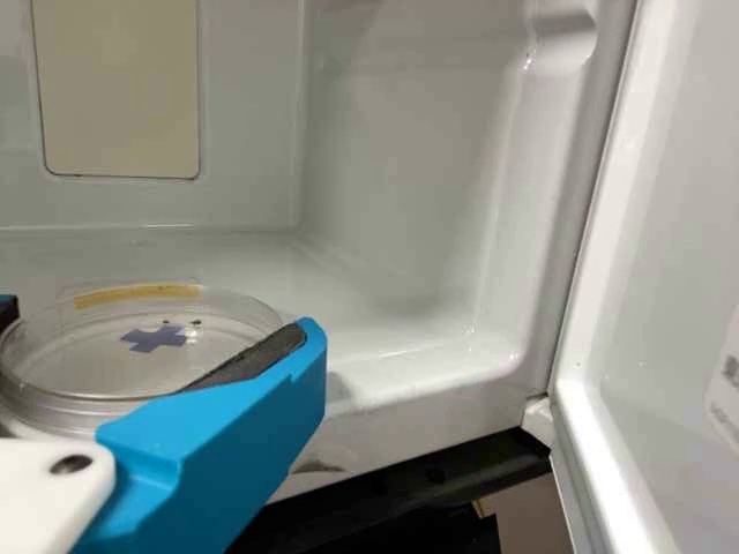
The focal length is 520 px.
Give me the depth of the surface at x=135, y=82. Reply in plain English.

From where the picture was taken, the surface at x=135, y=82 is about 35.0 centimeters away.

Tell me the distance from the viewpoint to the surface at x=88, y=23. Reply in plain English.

The camera is separated from the surface at x=88, y=23 by 32.7 centimeters.

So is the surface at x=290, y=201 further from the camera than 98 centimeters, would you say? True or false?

False

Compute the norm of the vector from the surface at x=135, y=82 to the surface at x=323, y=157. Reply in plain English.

The distance of the surface at x=135, y=82 from the surface at x=323, y=157 is about 13.4 centimeters.

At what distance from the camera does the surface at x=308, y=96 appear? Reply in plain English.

The distance between the lens and the surface at x=308, y=96 is 39.0 centimeters.

